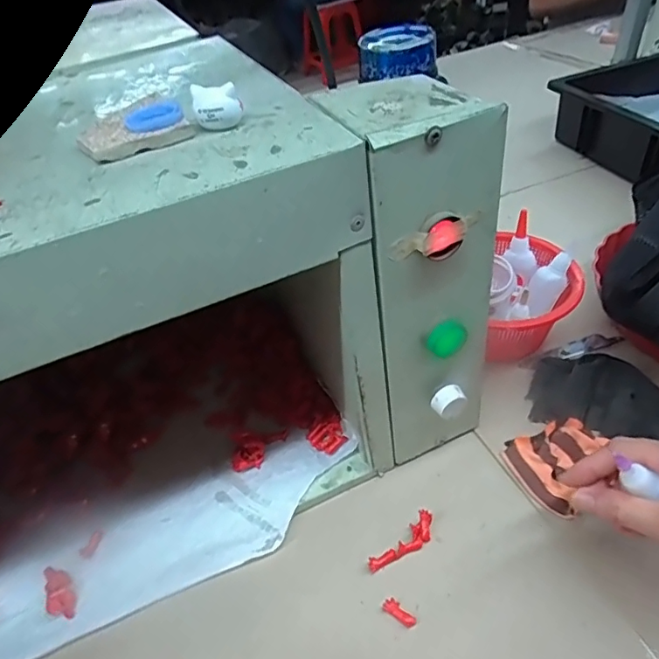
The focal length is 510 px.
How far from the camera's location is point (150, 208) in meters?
0.228

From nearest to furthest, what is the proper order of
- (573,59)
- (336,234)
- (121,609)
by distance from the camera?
(336,234) < (121,609) < (573,59)

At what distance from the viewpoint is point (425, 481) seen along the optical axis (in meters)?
0.433

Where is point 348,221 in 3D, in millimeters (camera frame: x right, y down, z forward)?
(10, -58, 274)

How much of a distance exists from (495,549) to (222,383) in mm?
281

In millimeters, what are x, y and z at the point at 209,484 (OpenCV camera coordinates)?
(-102, 131, 433)

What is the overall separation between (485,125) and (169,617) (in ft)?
1.270

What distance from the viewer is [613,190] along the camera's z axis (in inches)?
28.37

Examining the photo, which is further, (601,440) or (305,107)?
(601,440)

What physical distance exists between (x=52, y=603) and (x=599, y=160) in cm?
85.9

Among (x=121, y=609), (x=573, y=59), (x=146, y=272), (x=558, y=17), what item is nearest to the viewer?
(x=146, y=272)

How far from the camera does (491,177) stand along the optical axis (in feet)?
0.975

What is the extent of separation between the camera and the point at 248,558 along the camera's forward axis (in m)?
0.392

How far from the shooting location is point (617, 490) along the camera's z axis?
322mm

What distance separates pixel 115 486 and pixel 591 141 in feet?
2.530

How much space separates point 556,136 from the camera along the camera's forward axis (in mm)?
832

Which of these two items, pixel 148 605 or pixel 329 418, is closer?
pixel 148 605

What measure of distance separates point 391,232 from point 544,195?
1.798 ft

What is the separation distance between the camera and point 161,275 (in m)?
0.248

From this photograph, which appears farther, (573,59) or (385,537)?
(573,59)

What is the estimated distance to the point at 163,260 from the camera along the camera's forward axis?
0.799ft

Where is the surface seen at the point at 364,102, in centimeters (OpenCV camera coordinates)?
(2.0, -12.9, 29.2)

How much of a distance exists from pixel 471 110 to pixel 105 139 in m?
0.192
